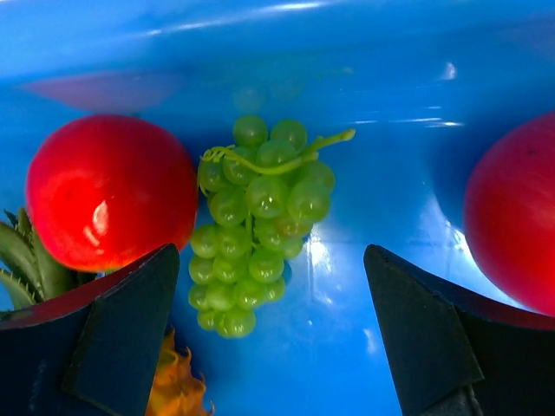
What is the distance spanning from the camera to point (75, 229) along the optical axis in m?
0.14

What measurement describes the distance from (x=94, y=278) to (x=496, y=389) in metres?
0.18

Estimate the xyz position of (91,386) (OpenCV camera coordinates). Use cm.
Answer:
(-4.4, 4.2, 7.9)

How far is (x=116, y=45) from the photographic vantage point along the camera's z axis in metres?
0.17

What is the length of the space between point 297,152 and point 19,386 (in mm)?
121

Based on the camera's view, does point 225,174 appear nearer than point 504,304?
No

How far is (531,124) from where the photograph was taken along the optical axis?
0.11m

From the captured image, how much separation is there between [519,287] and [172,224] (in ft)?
0.46

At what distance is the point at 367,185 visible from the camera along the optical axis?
0.587 feet

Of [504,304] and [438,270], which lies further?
[438,270]

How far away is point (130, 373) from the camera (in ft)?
0.33

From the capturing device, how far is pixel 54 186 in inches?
5.60

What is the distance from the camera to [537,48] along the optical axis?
0.444 feet

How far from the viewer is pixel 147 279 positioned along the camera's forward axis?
113mm

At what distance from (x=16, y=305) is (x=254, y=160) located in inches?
6.03

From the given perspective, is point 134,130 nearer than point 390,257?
No

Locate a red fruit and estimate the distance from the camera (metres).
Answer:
[108,191], 0.144 metres

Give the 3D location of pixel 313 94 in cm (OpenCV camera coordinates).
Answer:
(1.7, -5.7, 16.5)
